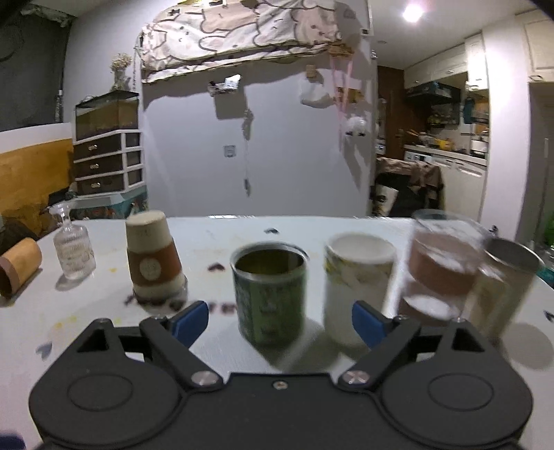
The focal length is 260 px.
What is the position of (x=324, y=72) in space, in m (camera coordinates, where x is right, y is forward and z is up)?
(0.182, 0.940, 0.733)

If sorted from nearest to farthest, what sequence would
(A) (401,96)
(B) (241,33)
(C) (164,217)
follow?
(C) (164,217) → (B) (241,33) → (A) (401,96)

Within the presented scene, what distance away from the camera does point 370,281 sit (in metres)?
0.193

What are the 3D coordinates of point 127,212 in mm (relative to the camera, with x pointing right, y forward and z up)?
(-707, 1018, 130)

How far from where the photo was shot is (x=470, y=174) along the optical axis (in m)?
1.573

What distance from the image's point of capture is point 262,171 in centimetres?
114.1

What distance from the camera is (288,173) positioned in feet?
3.734

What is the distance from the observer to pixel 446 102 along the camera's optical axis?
7.280 feet

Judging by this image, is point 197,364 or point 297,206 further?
point 297,206

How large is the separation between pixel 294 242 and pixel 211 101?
2.973ft

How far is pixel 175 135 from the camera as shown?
3.546 ft

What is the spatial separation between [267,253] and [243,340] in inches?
3.62

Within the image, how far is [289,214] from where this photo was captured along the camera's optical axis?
1.204m

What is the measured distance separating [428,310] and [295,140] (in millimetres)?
1024

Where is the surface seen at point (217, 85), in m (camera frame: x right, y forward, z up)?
(-0.286, 0.962, 0.683)

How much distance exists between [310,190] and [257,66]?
62.8 cm

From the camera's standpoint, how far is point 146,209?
121.5 cm

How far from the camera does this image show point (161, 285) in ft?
0.971

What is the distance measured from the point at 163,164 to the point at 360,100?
97.3 cm

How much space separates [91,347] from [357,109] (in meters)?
1.180

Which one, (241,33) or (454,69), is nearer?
(241,33)

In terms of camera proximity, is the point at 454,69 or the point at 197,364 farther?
the point at 454,69

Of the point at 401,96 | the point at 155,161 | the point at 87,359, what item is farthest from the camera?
the point at 401,96
